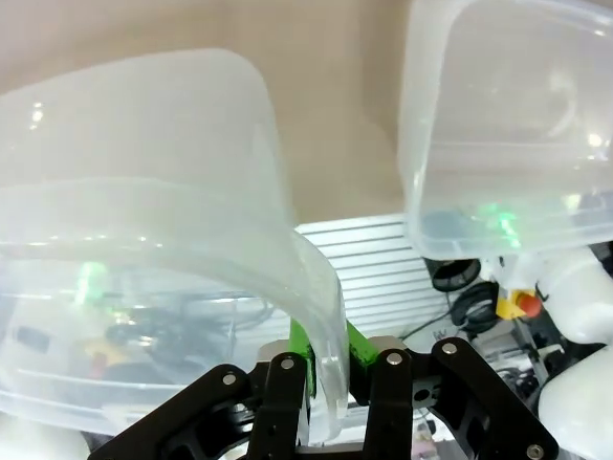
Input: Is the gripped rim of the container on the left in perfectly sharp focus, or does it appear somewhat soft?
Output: Somewhat soft
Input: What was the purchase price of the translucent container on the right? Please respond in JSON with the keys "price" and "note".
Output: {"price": null, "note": "The purchase price cannot be determined from the photo."}
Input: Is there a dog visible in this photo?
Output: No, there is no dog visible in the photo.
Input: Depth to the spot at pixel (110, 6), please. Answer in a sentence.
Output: Measured from the camera, the spot at pixel (110, 6) is 22.8 cm away.
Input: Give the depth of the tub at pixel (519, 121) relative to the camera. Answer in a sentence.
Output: The tub at pixel (519, 121) appears at a camera distance of 32.0 cm.
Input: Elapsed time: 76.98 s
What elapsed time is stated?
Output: 76.98 s
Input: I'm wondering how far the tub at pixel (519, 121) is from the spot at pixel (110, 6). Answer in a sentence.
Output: The tub at pixel (519, 121) lies at a distance from the spot at pixel (110, 6) of about 37.5 cm.
